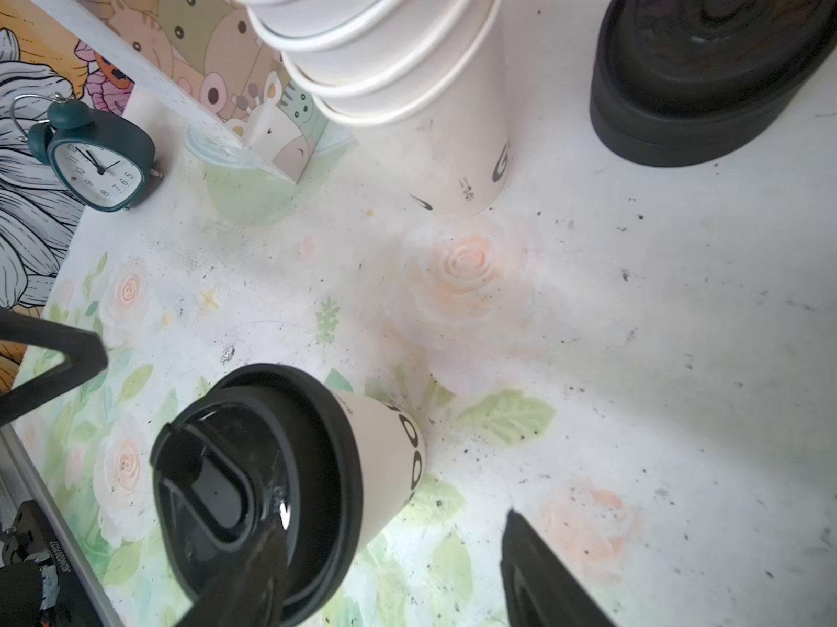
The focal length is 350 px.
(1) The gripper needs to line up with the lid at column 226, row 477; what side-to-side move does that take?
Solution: Should be 5.9 centimetres left.
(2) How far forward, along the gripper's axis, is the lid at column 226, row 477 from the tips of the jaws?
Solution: Around 2.4 centimetres to go.
